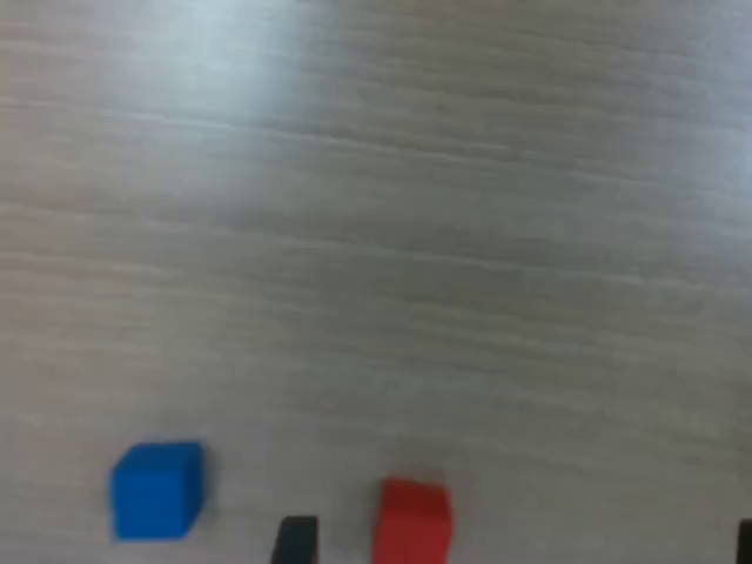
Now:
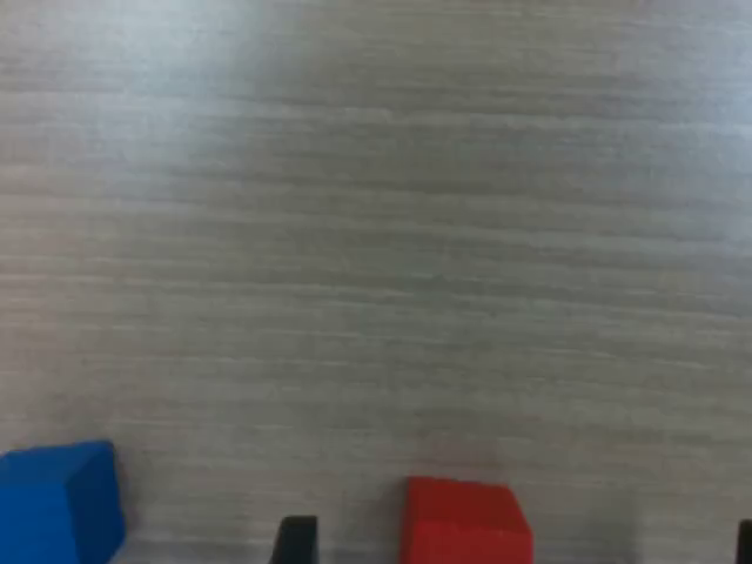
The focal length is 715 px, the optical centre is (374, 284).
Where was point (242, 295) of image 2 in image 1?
[287, 357]
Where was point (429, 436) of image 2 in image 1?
[401, 455]
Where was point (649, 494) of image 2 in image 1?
[538, 501]
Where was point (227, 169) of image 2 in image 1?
[283, 278]
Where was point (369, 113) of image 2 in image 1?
[378, 249]
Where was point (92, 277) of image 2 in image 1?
[192, 339]
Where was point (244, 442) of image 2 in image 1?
[282, 449]
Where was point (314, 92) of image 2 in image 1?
[343, 233]
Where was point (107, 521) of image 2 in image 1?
[195, 494]
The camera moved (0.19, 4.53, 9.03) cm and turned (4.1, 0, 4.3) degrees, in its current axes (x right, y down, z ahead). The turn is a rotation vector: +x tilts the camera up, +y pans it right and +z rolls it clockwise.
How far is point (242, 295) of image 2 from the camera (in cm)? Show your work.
Match in image 1: (287, 357)
Lens distortion: small
Without the rotation = (287, 357) rotated by (-4.1, 0, -4.3) degrees = (294, 416)
Disparity in y = 416 - 295 = 121 px
Pixels from centre = 416 - 284 = 132 px
Depth = (focal length * move down - pixels from centre * move ahead) / disparity = (715 * 4.53 - 132 * 9.03) / 121 = (3238.95 - 1191.96) / 121 = 2046.99 / 121 = 16.9 cm
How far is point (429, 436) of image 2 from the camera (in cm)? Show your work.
Match in image 1: (401, 455)
Lens distortion: small
Without the rotation = (401, 455) rotated by (-4.1, 0, -4.3) degrees = (416, 507)
Disparity in y = 507 - 436 = 71 px
Pixels from centre = 507 - 284 = 223 px
Depth = (focal length * move down - pixels from centre * move ahead) / disparity = (715 * 4.53 - 223 * 9.03) / 71 = (3238.95 - 2013.69) / 71 = 1225.26 / 71 = 17.3 cm
